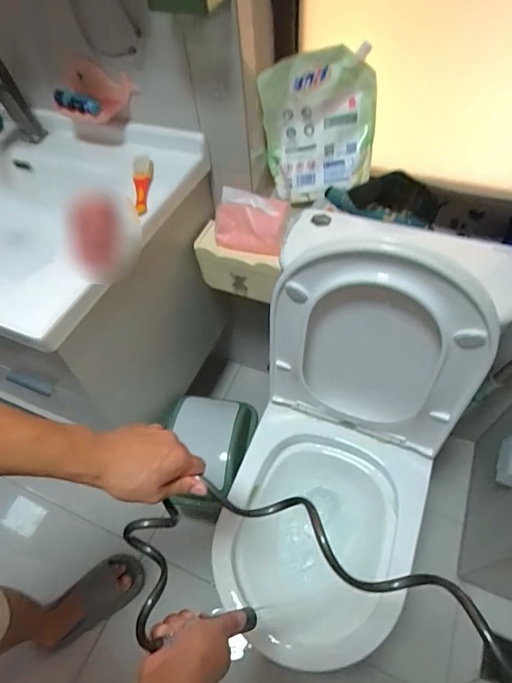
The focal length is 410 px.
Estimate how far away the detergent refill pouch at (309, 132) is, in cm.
84.3
